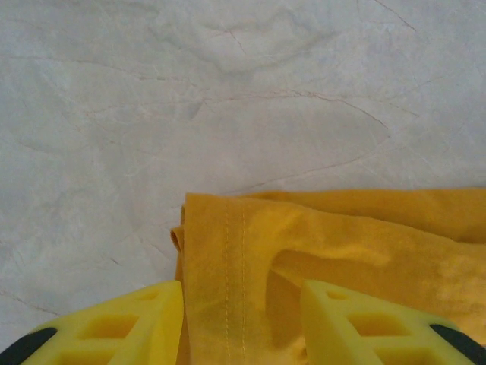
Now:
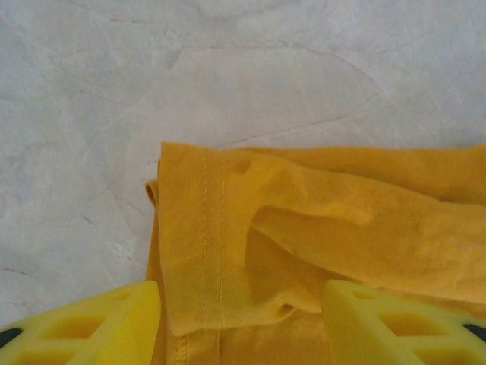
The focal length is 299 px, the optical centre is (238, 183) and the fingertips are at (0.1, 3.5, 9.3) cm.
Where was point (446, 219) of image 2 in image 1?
[465, 260]
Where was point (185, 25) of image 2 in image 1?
[205, 80]
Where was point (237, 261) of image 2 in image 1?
[258, 305]
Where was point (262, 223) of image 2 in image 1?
[281, 267]
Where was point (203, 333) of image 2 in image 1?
out of view
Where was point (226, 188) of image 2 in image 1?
[246, 235]
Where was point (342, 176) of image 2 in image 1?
[358, 219]
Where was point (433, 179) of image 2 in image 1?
[450, 219]
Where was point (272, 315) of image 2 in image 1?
[292, 358]
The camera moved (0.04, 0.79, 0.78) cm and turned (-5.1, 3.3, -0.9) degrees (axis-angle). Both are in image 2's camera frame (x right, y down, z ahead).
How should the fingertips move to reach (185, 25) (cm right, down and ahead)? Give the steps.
Match in image 1: (205, 80)
Lens distortion: small
With the camera's turn undone = (205, 80) rotated by (5.1, -3.3, 0.9) degrees = (188, 48)
Parallax in y = 48 - 25 = 23 px
Pixels from centre = 48 - 183 = -135 px
Depth = (focal length · move down - pixels from centre · move ahead) / parallax = (299 · 0.79 - (-135) · 0.78) / 23 = (236.21 - (-105.3)) / 23 = 341.51 / 23 = 14.8 cm
Right of the camera = (x - centre x) · depth / focal length = (185 - 238) · 14.8 / 299 = -2.6 cm
Down from the camera = (y - centre y) · depth / focal length = (25 - 183) · 14.8 / 299 = -7.8 cm
Offset = (right, down, depth) - fingertips = (-2.6, -7.8, 14.8) - (0.1, 3.5, 9.3) = (-2.7, -11.3, 5.5) cm
Between the fingers? no
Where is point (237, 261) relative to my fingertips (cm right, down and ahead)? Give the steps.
Match in image 1: (258, 305)
Lens distortion: small
With the camera's turn undone = (258, 305) rotated by (5.1, -3.3, 0.9) degrees = (239, 275)
Parallax in y = 275 - 261 = 14 px
Pixels from centre = 275 - 183 = 92 px
Depth = (focal length · move down - pixels from centre · move ahead) / parallax = (299 · 0.79 - 92 · 0.78) / 14 = (236.21 - 71.76) / 14 = 164.45 / 14 = 11.7 cm
Right of the camera = (x - centre x) · depth / focal length = (237 - 238) · 11.7 / 299 = 0.0 cm
Down from the camera = (y - centre y) · depth / focal length = (261 - 183) · 11.7 / 299 = 3.1 cm
Offset = (right, down, depth) - fingertips = (0.0, 3.1, 11.7) - (0.1, 3.5, 9.3) = (-0.1, -0.4, 2.4) cm
Between the fingers? no
